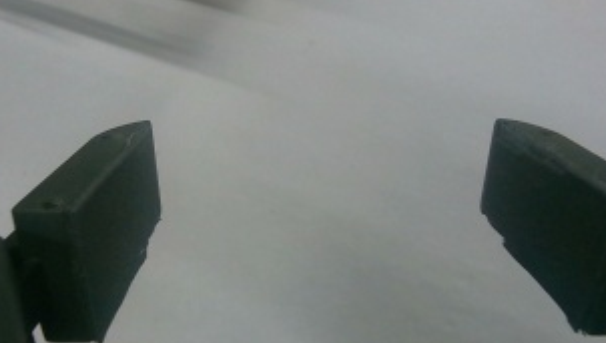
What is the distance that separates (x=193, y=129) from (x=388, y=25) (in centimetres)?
10.2

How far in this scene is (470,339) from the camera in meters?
0.14

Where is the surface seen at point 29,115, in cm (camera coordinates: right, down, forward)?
(-12.0, -2.5, 18.6)

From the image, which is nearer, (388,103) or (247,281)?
(247,281)

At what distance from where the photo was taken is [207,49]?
0.20 metres

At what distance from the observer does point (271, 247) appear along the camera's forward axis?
154 mm

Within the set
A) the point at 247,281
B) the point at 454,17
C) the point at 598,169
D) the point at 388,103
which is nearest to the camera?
the point at 598,169

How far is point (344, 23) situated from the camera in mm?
204

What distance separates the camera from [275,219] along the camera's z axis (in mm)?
159

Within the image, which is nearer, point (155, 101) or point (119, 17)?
point (155, 101)

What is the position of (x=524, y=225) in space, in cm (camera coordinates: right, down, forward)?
(4.3, 1.1, 8.7)

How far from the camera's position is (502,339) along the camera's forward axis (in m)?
0.14

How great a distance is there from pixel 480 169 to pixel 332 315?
3.06 inches

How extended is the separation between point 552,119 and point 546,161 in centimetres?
11.1

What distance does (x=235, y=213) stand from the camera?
0.526ft

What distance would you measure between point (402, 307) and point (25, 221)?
0.11 meters

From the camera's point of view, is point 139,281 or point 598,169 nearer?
point 598,169

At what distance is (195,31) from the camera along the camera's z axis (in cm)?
20.5

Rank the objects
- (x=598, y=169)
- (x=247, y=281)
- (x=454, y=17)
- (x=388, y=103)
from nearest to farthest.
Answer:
(x=598, y=169)
(x=247, y=281)
(x=388, y=103)
(x=454, y=17)

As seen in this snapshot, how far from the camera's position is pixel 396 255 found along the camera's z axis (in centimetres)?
15.1

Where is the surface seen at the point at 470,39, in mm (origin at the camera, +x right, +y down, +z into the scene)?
(76, -60, 197)

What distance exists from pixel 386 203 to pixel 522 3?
0.419 feet

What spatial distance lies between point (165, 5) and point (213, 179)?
106 mm
